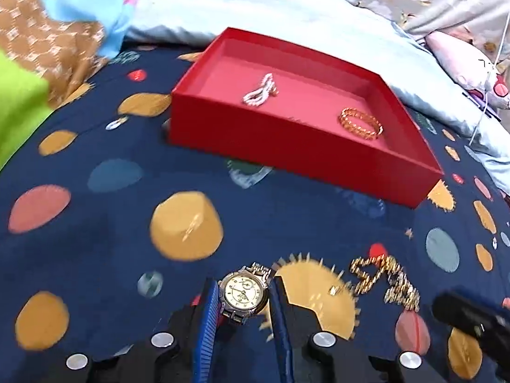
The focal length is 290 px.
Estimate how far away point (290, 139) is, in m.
0.21
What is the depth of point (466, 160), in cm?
39.3
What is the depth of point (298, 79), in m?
0.38
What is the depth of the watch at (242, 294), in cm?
13.5
